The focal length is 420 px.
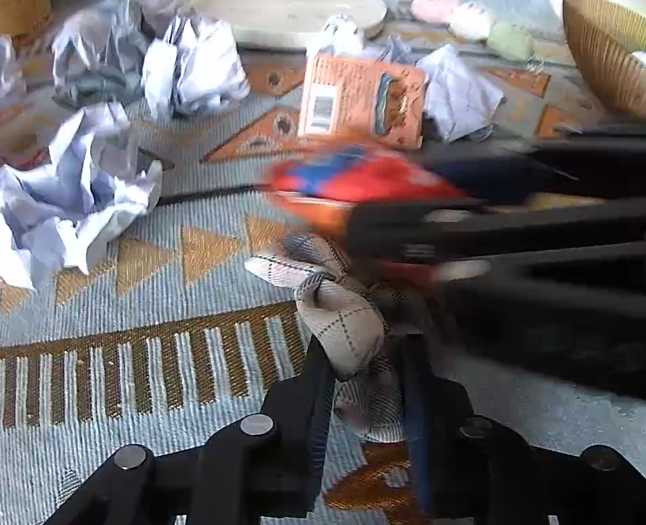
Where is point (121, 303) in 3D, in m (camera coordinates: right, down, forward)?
(-0.072, 0.015, 0.136)

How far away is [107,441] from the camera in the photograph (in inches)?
4.23

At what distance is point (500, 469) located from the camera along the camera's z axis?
2.52 inches

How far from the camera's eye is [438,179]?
114 millimetres

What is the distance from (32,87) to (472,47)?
0.33 metres

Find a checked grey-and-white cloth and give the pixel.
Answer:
(348, 322)

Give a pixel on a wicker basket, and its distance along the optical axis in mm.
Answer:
[613, 56], 202 mm

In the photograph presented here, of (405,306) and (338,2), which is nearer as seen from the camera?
(405,306)

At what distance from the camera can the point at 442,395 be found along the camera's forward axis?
0.298 feet

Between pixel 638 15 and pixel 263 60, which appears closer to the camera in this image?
pixel 263 60

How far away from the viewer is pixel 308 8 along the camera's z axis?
265 millimetres

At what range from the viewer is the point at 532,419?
125 millimetres

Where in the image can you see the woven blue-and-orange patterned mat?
(28, 466)

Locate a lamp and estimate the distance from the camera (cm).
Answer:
(293, 5), 26.7 cm

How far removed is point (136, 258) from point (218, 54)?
0.317ft

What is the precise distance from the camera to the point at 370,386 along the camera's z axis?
0.370 feet

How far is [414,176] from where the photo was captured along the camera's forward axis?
0.12m

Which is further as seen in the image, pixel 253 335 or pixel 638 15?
pixel 638 15

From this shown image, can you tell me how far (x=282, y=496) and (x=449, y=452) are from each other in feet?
0.11

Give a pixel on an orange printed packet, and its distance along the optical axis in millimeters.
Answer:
[363,94], 176 millimeters

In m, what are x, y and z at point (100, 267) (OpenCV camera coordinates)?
(-0.085, 0.003, 0.142)

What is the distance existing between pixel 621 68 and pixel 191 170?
27.0 centimetres
